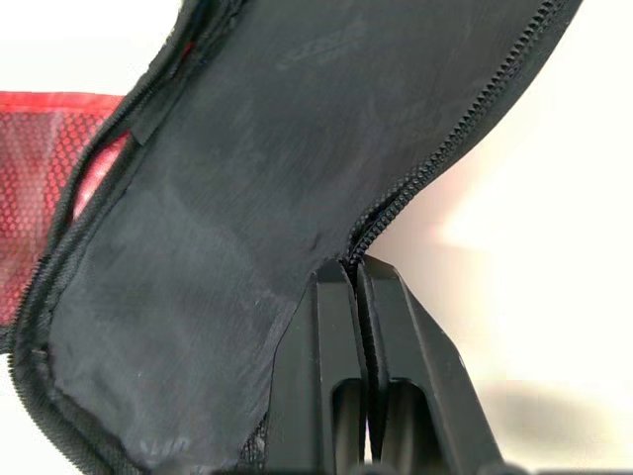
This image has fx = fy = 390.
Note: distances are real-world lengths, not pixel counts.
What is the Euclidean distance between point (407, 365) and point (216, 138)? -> about 111mm
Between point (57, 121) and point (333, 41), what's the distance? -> about 127mm
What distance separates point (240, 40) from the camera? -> about 141mm
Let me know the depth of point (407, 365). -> about 61mm
